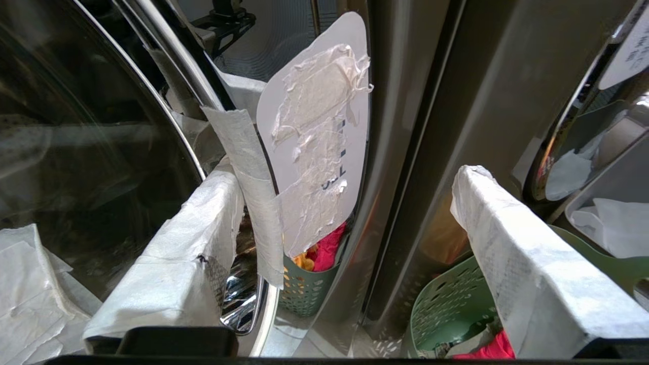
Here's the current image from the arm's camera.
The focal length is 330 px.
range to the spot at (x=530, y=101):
25 centimetres
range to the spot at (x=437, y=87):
22 centimetres
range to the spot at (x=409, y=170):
27 centimetres
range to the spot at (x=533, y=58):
22 centimetres
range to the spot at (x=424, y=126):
24 centimetres
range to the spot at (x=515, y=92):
23 centimetres
